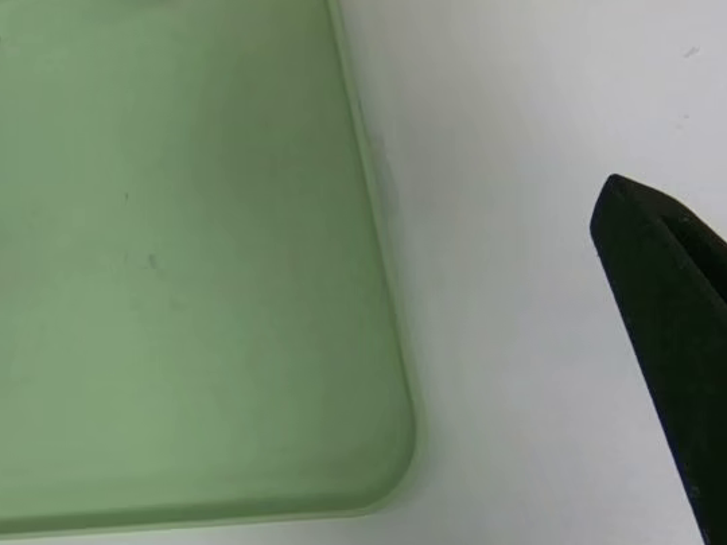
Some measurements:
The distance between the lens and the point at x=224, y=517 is 36.9 cm.
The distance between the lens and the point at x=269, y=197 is 36.4 cm.
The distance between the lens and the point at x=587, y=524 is 32.8 cm.
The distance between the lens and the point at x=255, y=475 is 36.6 cm.
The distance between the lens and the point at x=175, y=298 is 37.7 cm.
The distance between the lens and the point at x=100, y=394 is 39.0 cm.
